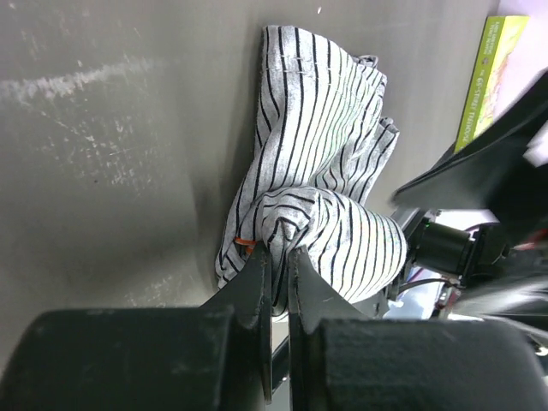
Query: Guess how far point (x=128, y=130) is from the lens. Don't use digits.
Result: Ten centimetres.
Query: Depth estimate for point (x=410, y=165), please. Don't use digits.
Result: Thirty-six centimetres.
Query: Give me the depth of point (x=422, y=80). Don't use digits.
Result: Thirty centimetres.
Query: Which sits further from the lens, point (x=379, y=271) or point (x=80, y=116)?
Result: Point (x=379, y=271).
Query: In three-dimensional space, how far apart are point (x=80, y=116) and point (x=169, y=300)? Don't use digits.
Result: Eight centimetres.
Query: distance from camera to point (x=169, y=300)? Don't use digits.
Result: Thirteen centimetres.
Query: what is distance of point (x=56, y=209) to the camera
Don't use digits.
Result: Nine centimetres.
